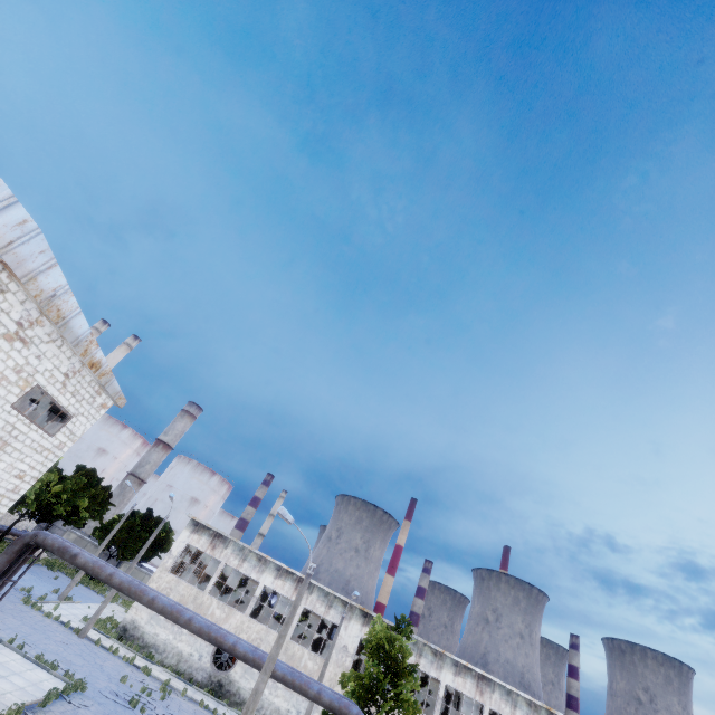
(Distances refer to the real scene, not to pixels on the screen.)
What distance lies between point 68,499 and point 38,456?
3241 centimetres

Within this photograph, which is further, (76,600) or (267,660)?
(76,600)

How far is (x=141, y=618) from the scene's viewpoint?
98.2 feet

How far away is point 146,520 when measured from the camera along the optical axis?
5525cm

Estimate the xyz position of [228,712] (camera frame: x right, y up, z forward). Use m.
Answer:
(-8.99, -24.71, 24.91)

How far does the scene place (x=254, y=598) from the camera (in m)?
32.1

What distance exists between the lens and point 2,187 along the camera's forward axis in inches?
362

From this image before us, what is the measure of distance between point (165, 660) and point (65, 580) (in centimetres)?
1945

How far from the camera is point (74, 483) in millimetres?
42094

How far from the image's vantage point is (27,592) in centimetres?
2852

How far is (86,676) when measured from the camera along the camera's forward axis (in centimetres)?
2031

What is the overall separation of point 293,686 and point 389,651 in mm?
5858

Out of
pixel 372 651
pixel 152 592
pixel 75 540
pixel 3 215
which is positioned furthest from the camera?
pixel 75 540

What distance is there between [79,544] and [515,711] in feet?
175

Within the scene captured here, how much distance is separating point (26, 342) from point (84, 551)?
444 inches

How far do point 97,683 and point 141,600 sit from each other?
10.5 m

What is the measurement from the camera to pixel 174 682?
26.8m

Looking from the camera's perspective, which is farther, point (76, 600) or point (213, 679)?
point (76, 600)

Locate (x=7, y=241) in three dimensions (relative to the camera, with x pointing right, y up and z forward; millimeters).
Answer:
(-9628, 3179, 9828)

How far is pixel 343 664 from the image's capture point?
30.7 meters

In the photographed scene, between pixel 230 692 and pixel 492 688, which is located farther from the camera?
pixel 492 688

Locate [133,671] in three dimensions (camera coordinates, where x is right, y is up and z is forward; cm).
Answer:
(-1529, -2147, 2441)

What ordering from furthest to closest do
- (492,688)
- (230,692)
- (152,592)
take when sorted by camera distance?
(492,688) → (230,692) → (152,592)
